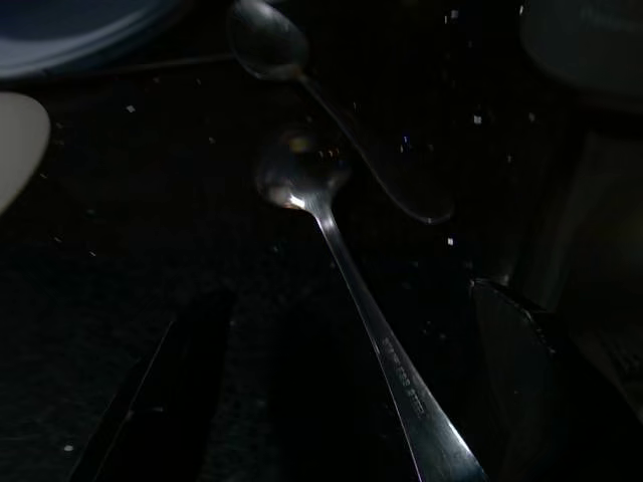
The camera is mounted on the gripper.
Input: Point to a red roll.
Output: This photo doesn't show any red roll.
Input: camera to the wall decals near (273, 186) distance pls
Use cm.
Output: I don't see any wall decals in this image.
